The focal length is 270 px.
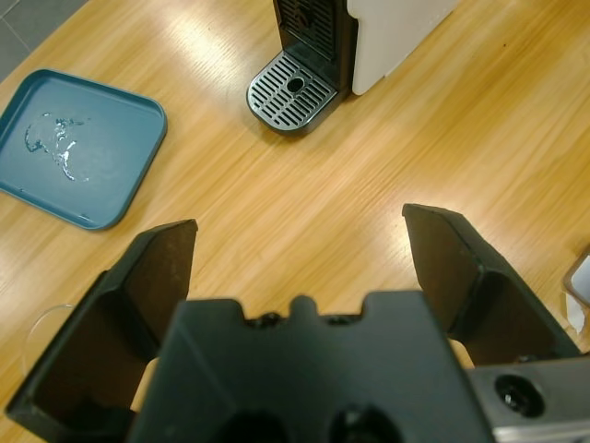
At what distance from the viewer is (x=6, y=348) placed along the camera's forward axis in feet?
0.973

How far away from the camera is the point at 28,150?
1.118 ft

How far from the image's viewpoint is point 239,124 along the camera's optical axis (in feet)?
1.053

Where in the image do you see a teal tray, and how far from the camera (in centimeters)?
[74,148], 33.4 centimeters

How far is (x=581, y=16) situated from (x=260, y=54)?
0.394 metres

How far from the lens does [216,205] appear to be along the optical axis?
30.4cm

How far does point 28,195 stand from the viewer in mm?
329

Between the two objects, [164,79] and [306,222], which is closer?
[306,222]

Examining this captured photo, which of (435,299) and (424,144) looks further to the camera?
(424,144)

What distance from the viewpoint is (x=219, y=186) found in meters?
0.308

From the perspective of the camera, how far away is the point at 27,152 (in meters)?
0.340

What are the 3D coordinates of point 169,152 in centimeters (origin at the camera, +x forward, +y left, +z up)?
(32.3, 15.6, 10.2)

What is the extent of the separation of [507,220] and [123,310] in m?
0.322

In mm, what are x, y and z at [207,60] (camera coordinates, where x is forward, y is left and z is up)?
(342, 117, 224)

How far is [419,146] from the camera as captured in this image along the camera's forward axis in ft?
0.963

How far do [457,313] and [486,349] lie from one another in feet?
0.038

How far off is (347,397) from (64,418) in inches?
2.28

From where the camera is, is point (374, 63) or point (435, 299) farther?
point (374, 63)
